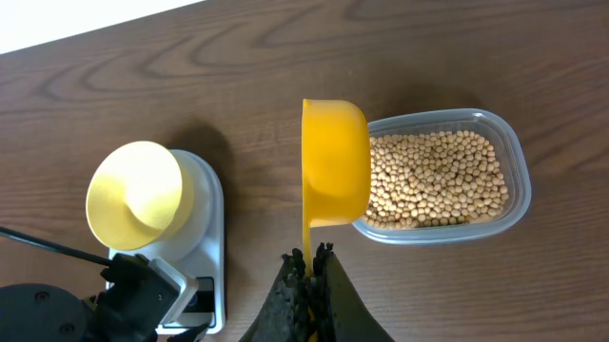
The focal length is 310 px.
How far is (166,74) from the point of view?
0.471 meters

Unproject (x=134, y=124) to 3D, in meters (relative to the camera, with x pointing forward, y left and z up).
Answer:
(0.460, 0.250, 0.067)

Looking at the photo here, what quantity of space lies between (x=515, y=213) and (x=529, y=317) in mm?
121

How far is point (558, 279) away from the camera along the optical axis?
29.7 centimetres

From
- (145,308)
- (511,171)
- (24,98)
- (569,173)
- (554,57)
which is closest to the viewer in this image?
(145,308)

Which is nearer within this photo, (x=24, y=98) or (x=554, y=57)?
(x=554, y=57)

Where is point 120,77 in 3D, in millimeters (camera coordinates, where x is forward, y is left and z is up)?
(492, 290, 148)

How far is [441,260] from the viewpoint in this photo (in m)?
0.324

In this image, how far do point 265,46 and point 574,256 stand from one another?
439 millimetres

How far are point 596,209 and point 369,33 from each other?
320 mm

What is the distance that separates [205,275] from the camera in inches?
13.91

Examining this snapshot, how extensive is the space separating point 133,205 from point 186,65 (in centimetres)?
22.6

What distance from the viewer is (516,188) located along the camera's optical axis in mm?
262

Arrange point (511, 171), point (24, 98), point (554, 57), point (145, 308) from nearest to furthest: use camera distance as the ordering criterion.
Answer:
point (145, 308), point (511, 171), point (554, 57), point (24, 98)

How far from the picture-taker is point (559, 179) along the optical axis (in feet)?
1.049

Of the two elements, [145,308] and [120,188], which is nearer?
[145,308]

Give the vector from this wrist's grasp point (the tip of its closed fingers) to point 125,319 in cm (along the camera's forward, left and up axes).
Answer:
(13.8, 13.4, -8.0)

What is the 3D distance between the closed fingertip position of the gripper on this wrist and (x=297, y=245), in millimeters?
272

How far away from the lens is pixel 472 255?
1.047 ft

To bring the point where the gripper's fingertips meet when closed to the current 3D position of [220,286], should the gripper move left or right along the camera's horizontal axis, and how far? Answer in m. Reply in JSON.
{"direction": "left", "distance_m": 0.092}

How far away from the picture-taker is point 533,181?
1.063 ft

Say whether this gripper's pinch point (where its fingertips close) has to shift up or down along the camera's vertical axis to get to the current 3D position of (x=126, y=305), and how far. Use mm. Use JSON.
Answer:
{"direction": "down", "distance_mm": 70}

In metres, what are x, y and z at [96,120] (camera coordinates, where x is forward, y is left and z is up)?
(0.479, 0.320, 0.077)

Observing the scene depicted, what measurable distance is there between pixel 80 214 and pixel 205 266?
228 mm

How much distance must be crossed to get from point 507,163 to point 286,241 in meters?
0.239

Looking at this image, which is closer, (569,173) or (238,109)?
(569,173)

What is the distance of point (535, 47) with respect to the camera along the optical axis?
1.183ft
